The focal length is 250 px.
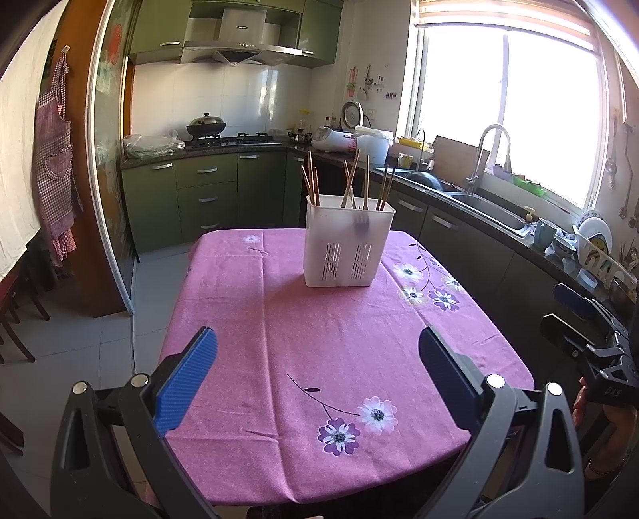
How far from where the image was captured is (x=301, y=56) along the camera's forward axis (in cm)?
157.1

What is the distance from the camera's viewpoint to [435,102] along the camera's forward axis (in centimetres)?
133.8

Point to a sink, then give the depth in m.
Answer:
[491,208], 1.003 m

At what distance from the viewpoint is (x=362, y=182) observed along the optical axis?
1219 millimetres

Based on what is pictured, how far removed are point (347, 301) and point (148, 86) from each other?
7.561 ft

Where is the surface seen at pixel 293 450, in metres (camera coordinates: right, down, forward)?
(-0.026, 0.203, 0.206)

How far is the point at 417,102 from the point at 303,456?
2035 mm

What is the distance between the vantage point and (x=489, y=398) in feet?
0.187

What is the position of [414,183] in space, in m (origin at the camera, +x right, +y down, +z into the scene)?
(0.442, -0.358, 1.015)

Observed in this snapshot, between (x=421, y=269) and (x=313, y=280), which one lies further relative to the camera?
(x=421, y=269)

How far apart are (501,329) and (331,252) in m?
0.786

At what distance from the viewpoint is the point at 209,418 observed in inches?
8.70

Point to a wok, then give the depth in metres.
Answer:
(207,128), 1.517 metres

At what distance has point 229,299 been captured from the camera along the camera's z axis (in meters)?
0.400

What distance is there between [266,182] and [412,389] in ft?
6.104

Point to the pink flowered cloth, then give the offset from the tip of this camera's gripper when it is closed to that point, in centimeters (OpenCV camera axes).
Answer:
[320, 343], offset (0.4, 8.5, 21.4)

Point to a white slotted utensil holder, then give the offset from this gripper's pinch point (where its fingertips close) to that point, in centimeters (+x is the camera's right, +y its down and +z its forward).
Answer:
(348, 244), offset (5.3, -6.5, 27.9)

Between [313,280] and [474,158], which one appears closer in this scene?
[313,280]

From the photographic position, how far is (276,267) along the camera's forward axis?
0.498 m

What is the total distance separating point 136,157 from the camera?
1.258 metres

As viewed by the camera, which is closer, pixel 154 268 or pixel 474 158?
pixel 474 158
